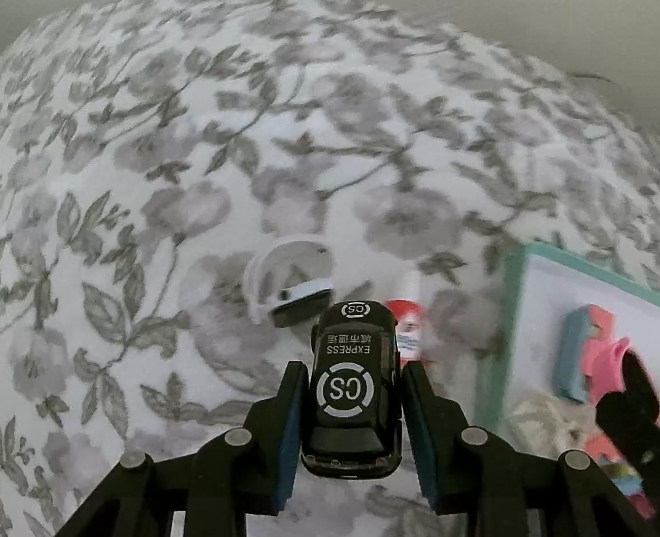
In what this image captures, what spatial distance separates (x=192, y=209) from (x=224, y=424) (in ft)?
0.48

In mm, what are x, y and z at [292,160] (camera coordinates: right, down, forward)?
(-28, -79, 250)

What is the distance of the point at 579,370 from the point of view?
0.603 feet

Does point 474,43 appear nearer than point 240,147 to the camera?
No

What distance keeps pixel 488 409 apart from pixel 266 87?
0.999 ft

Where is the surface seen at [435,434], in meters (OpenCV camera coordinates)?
(0.025, 0.040, 0.076)

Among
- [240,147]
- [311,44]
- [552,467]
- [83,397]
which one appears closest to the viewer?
[552,467]

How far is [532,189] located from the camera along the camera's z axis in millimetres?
253

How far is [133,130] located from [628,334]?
1.517 ft

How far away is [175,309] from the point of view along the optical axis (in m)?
0.21

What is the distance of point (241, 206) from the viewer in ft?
0.78

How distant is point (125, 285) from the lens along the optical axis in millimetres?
214

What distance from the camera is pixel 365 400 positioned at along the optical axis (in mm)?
97

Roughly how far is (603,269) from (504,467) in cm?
22.0

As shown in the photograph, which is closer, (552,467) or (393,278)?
(552,467)

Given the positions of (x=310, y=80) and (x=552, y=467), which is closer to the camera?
(x=552, y=467)

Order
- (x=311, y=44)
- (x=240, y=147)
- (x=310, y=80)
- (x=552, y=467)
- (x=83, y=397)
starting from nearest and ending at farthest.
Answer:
(x=552, y=467) < (x=83, y=397) < (x=240, y=147) < (x=310, y=80) < (x=311, y=44)

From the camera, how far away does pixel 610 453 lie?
0.15 meters

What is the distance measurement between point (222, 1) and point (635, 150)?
55.4 cm

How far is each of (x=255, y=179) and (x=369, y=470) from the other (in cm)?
20.6

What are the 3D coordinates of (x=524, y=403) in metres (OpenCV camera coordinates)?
(0.127, 0.089, 0.194)

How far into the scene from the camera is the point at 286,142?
255 millimetres

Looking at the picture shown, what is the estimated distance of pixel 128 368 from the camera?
195mm
